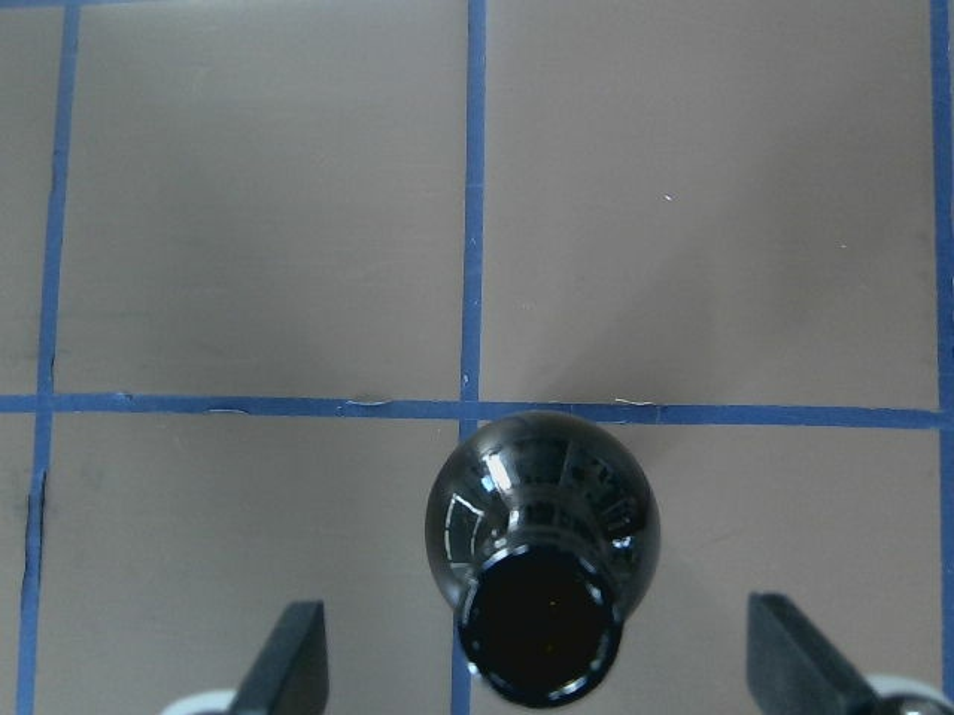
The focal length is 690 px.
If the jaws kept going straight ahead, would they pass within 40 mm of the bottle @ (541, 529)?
Yes.
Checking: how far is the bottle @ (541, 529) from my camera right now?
As far as I can tell, the bottle @ (541, 529) is 169 mm from the camera.
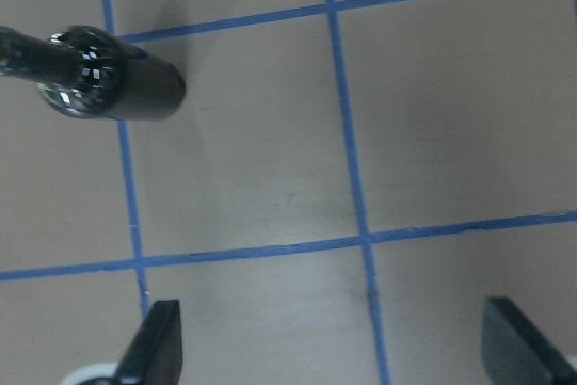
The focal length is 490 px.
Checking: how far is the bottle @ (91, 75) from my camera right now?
As far as I can tell, the bottle @ (91, 75) is 346 mm from the camera.
